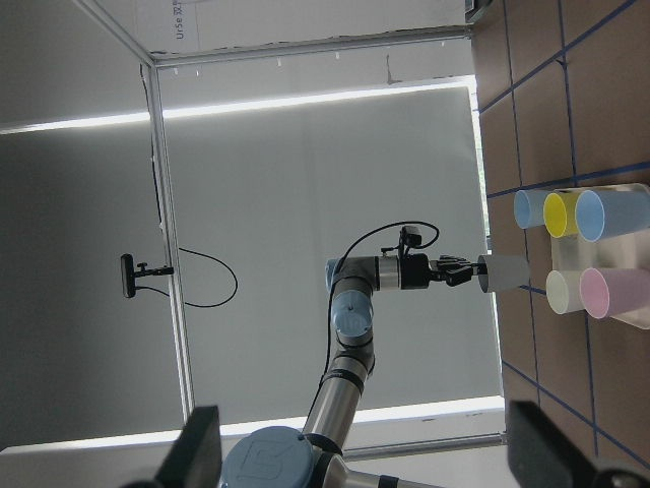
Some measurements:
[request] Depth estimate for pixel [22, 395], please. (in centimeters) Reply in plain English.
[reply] The range from the camera to pixel [22, 395] is 223 cm.
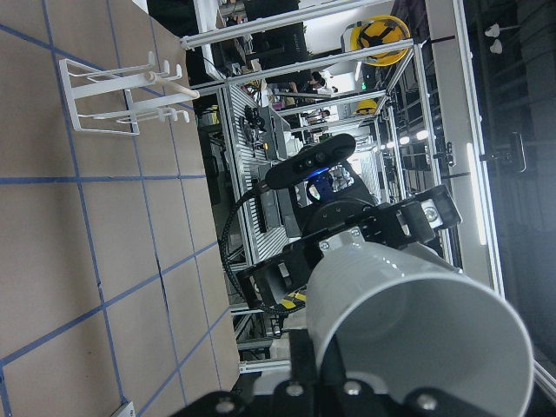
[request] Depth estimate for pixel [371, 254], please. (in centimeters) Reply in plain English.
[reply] The range from the camera to pixel [371, 254] is 18 cm.
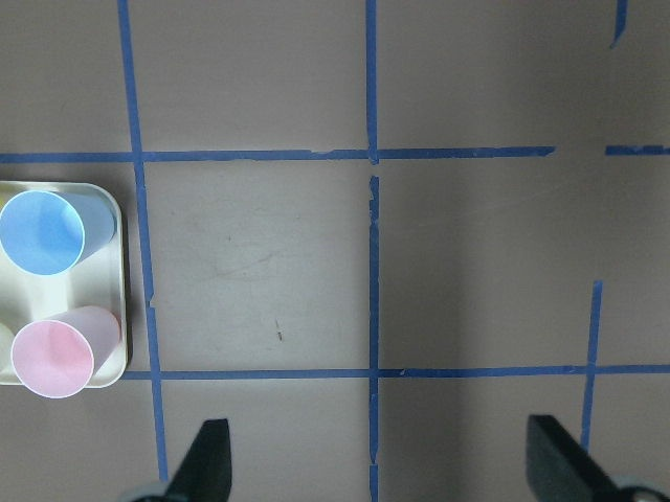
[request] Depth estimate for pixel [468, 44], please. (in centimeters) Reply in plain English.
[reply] The range from the camera to pixel [468, 44] is 48 cm.
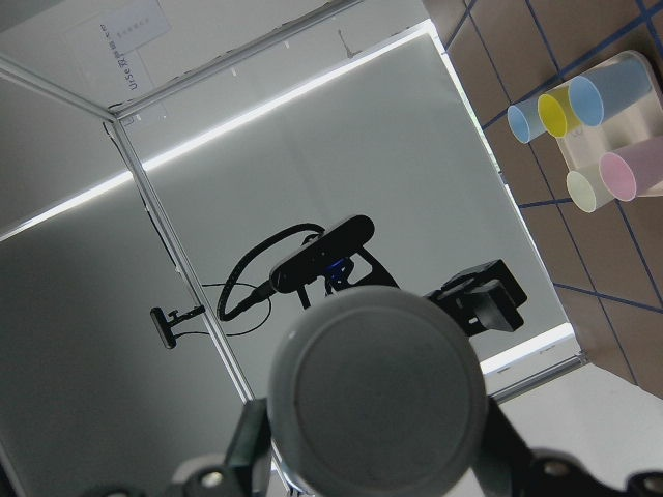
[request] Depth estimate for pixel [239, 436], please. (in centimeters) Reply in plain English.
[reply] The range from the camera to pixel [239, 436] is 13 cm.
